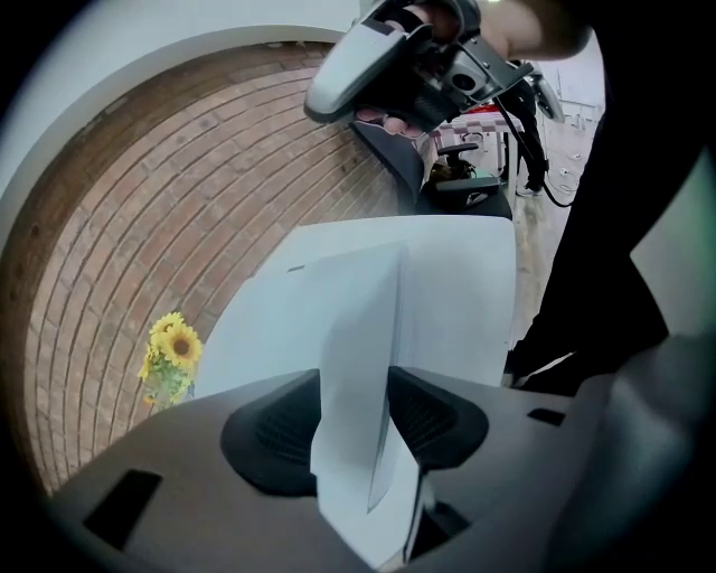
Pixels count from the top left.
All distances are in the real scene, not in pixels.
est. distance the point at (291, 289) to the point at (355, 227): 0.246 meters
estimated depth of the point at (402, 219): 0.320 meters
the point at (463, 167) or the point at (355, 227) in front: The point at (355, 227)
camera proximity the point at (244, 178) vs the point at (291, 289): The point at (291, 289)
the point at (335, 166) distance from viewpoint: 0.652 meters
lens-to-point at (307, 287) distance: 0.183 meters
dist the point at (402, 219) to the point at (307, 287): 0.242 meters
